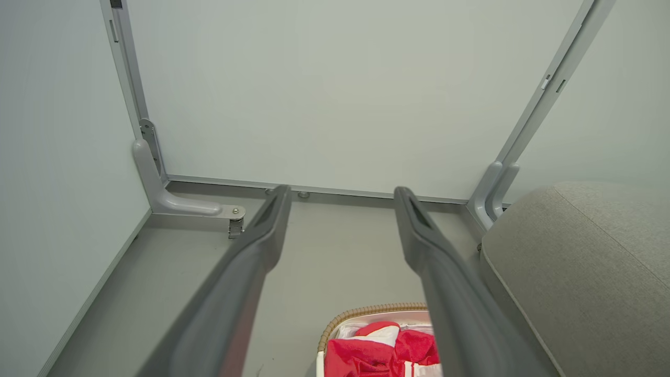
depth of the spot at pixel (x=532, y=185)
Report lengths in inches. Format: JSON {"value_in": 34.0}
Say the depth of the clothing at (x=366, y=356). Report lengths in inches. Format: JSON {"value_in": 14.5}
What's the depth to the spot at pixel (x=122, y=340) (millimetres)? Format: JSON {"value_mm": 448}
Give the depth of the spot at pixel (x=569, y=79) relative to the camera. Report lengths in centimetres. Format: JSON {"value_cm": 65.7}
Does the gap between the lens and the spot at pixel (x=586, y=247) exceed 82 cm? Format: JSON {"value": false}
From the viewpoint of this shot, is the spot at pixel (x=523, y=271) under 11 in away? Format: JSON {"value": false}
